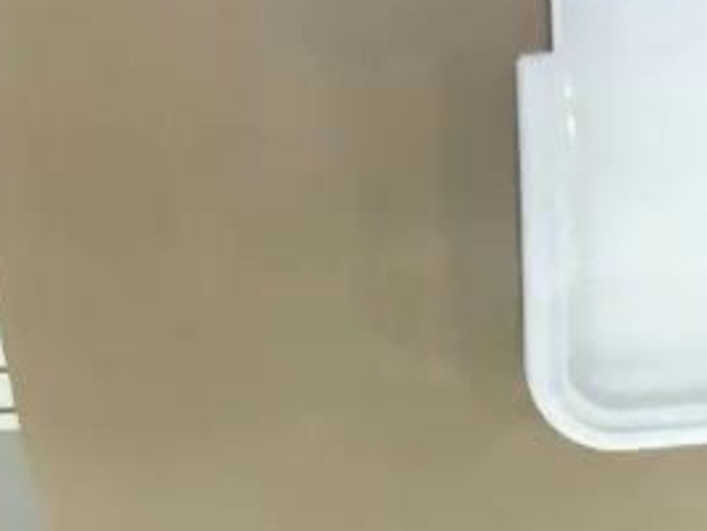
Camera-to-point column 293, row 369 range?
45.1 cm.

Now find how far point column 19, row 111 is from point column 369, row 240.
17.5 cm.

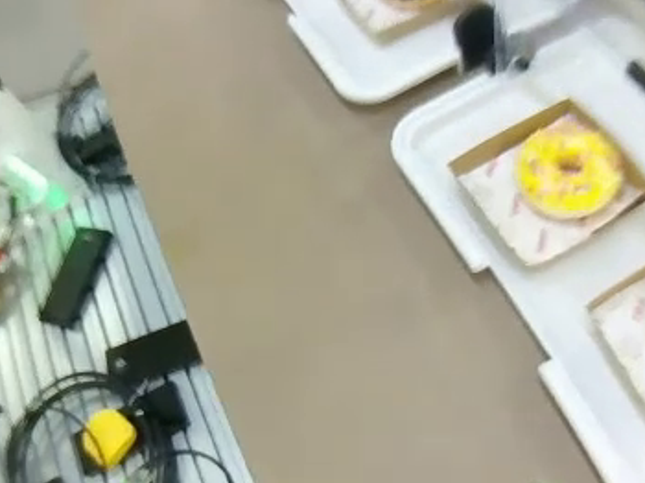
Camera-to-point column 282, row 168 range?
69.0 cm.

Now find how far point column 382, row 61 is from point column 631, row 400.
43.3 cm.

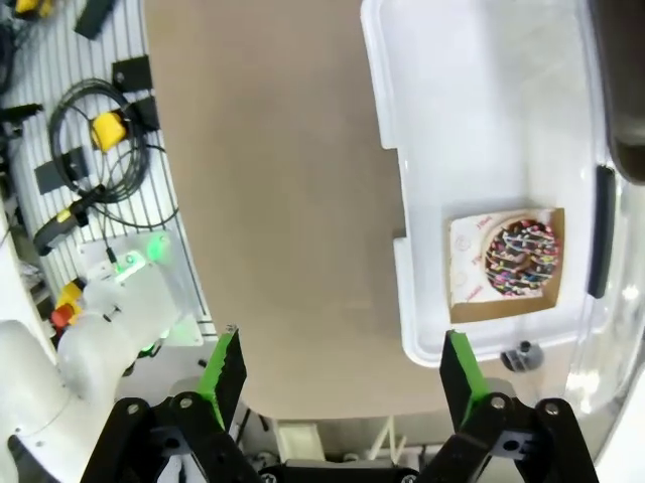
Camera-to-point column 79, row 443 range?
33.0 cm.

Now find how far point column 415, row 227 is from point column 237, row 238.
21.2 cm.

